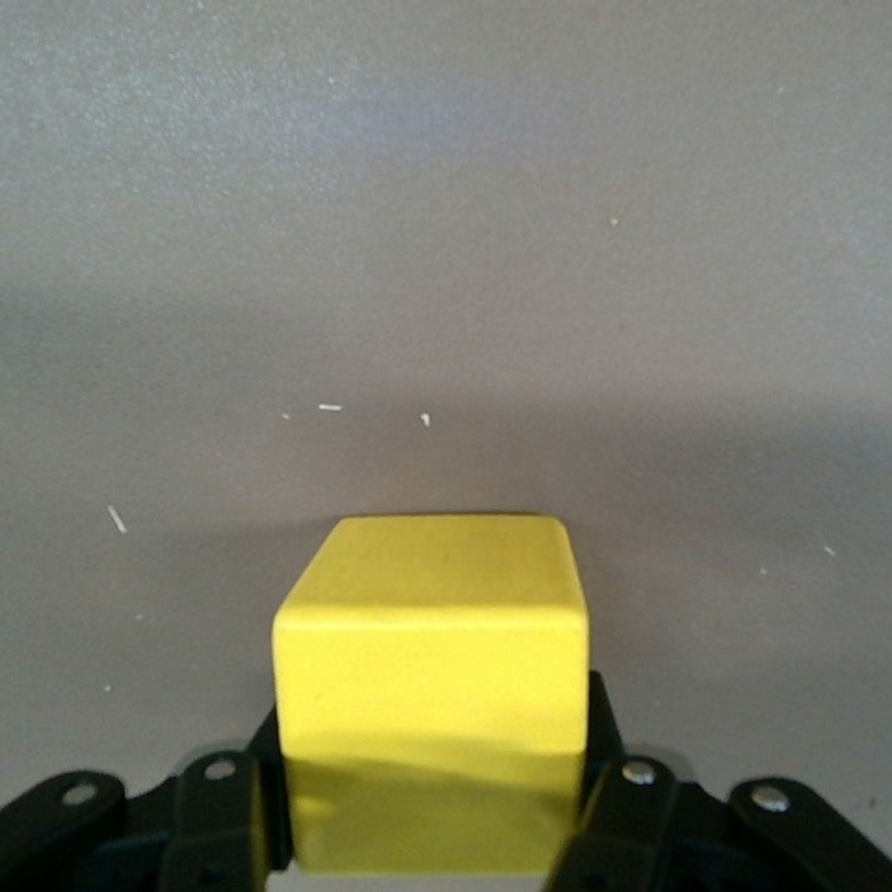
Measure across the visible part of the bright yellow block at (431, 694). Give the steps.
Physical size ≈ 5.0 cm
Edge pixels: (277, 694), (586, 694)
Size in the image = 586 - 277 = 309 px
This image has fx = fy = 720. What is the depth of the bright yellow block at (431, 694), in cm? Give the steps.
Depth = focal length × physical size / size in the image = 720 × 5.0 / 309 = 11.7 cm
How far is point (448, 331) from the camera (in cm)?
15.0
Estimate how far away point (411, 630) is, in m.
0.114
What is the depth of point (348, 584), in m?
0.125
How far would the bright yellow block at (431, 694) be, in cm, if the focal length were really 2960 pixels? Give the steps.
Depth = focal length × physical size / size in the image = 2960 × 5.0 / 309 = 47.9 cm
